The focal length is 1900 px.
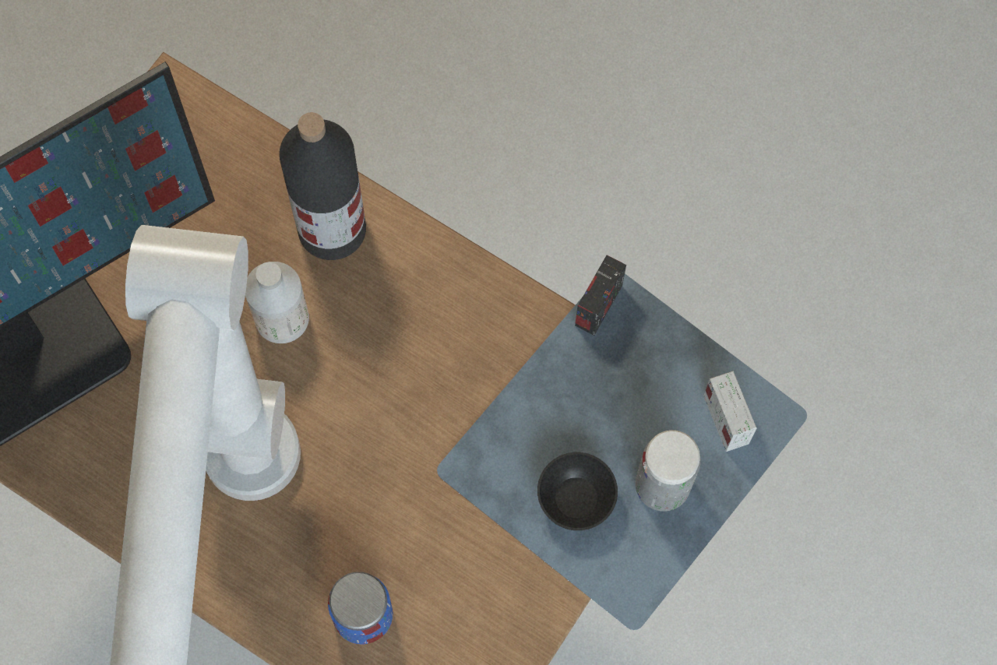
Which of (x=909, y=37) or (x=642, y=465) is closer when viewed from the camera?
(x=642, y=465)

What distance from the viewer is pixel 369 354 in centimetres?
237.8

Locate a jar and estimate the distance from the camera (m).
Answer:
(360,607), 2.178 m

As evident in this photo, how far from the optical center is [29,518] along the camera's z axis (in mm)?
3156

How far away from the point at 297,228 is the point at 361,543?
40.6cm

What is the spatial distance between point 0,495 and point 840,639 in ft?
4.63

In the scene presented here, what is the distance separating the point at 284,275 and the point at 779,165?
4.458 ft

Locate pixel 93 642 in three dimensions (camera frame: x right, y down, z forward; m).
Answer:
(-0.661, 0.505, 3.091)

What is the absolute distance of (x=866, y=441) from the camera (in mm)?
3211

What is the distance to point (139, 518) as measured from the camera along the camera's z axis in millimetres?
1740

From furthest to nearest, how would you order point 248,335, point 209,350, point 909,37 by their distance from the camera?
point 909,37, point 248,335, point 209,350

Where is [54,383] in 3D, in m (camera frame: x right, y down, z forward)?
(-0.550, 0.063, 2.352)

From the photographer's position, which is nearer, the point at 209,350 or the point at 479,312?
the point at 209,350

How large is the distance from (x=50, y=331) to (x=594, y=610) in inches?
44.45

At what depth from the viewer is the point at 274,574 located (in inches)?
90.00

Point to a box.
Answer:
[600,295]

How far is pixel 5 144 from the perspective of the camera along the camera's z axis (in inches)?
132.99

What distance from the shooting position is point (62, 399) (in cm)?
234.5

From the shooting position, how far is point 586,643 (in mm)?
3096
